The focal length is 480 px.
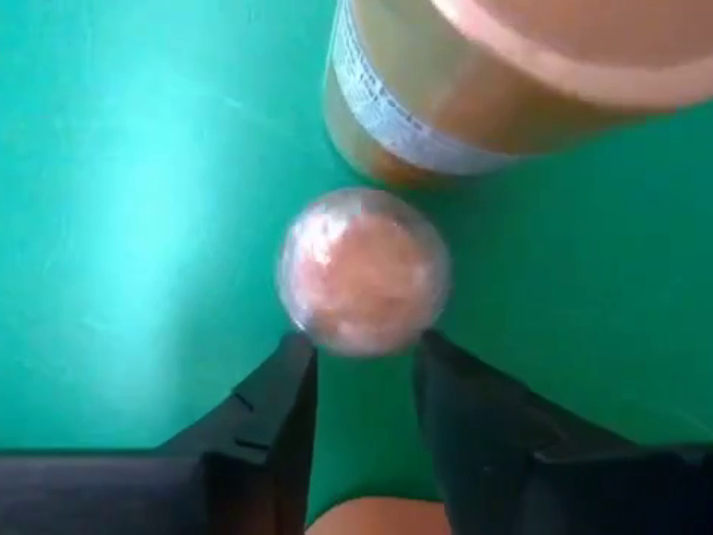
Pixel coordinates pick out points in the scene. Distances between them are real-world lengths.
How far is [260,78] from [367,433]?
0.126 meters

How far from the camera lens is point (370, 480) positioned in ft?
0.558

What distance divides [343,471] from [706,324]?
5.56 inches

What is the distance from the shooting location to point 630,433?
18.2cm

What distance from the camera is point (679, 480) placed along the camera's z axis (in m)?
0.038

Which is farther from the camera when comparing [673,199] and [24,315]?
[673,199]

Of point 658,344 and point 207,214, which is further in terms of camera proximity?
point 658,344

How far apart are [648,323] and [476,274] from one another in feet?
0.218

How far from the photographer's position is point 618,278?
0.177 meters

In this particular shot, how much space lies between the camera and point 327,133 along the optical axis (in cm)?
16.0

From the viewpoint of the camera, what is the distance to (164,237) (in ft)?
0.511

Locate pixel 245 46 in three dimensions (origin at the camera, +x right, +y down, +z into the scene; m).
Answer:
(-0.036, -0.072, 0.155)

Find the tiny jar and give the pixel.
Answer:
(361, 271)

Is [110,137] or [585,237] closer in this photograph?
[110,137]

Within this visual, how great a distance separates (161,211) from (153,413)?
0.227 ft

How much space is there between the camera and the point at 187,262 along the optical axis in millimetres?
157

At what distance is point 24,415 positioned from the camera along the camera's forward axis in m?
0.154

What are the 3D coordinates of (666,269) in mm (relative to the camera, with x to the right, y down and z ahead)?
(110, 1, 179)
